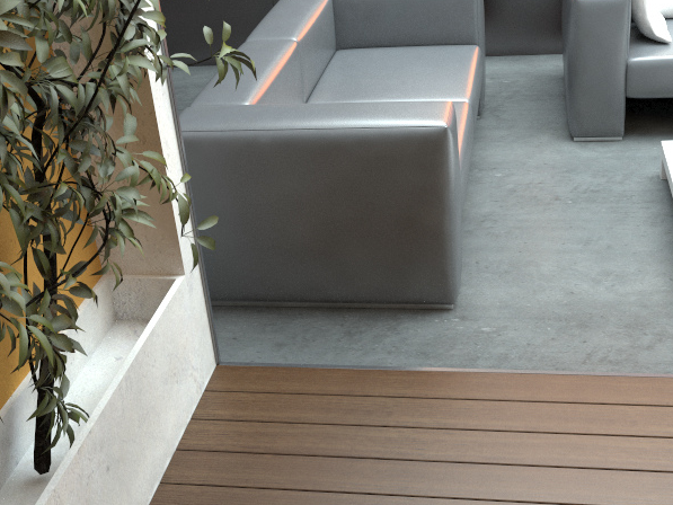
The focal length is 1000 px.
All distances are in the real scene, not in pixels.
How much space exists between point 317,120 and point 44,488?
139 cm

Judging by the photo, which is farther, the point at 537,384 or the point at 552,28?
the point at 552,28

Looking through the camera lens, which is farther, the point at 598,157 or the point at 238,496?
the point at 598,157

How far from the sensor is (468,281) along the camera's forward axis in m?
3.47

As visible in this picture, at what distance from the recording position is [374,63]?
4.45 m

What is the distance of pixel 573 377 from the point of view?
115 inches

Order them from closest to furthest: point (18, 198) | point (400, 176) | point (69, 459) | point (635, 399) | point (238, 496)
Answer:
point (18, 198) < point (69, 459) < point (238, 496) < point (635, 399) < point (400, 176)

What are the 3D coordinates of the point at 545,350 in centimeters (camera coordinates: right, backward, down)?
(64, -307, 30)

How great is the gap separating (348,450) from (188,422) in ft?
1.63

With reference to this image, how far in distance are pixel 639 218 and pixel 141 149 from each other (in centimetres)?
199

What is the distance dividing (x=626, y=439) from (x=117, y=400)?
1320 millimetres

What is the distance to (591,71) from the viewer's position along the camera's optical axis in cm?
427

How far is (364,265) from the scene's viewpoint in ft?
10.7

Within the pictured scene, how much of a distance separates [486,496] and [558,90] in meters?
3.02

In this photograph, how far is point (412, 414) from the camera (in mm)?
2829

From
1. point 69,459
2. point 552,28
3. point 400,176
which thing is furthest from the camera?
point 552,28

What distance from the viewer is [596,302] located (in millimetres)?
3276

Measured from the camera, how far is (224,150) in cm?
315

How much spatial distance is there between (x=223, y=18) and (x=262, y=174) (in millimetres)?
2919

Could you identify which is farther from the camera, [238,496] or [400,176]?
[400,176]

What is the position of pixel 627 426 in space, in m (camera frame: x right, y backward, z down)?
(0.78, -2.70, 0.47)

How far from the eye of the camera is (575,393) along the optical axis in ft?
9.32

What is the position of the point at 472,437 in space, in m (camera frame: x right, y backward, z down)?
(0.37, -2.71, 0.50)
